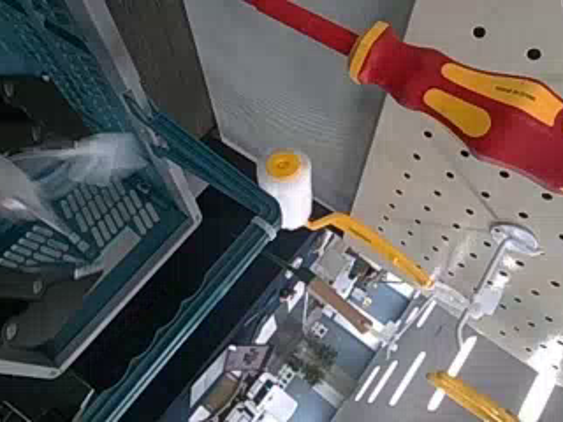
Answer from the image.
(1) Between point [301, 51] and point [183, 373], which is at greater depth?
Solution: Point [183, 373].
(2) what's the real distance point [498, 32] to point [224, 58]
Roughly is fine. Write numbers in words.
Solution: Three hundred twelve millimetres.
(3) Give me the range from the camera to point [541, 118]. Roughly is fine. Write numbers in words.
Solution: One hundred thirty-three millimetres.
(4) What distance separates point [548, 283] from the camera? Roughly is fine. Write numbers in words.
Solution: Three hundred twenty-nine millimetres.
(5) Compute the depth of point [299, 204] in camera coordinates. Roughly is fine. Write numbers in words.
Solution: Three hundred twenty-five millimetres.
